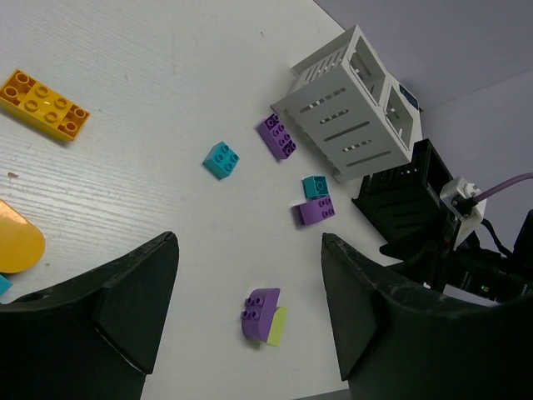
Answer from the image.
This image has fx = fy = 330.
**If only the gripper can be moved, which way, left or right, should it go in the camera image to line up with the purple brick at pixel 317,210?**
right

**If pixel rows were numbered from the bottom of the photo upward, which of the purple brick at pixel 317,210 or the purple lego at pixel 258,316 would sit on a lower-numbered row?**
the purple lego

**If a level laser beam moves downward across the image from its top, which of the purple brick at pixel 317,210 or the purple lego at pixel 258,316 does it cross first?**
the purple brick

